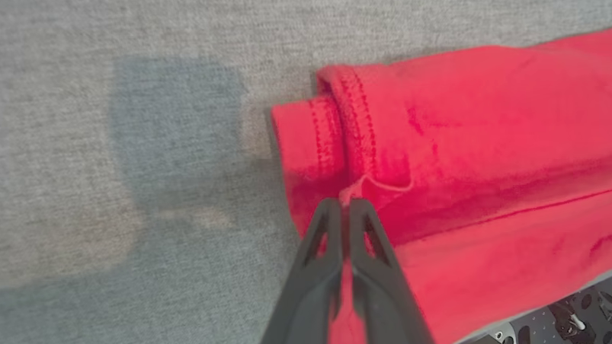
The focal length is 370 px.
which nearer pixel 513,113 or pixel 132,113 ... Pixel 132,113.
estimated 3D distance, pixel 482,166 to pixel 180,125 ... 11.7 centimetres.
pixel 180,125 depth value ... 13.0 centimetres.
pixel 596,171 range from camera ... 16.4 centimetres.
